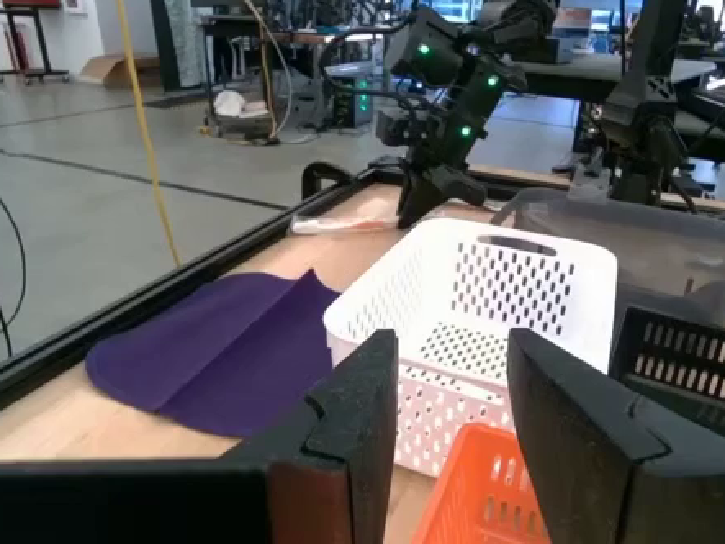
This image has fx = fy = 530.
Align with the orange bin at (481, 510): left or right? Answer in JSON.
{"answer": "right"}
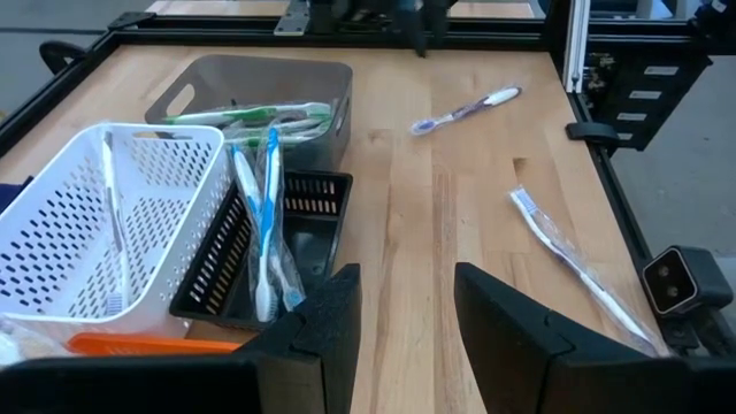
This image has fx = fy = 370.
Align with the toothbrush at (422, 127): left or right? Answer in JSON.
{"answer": "right"}
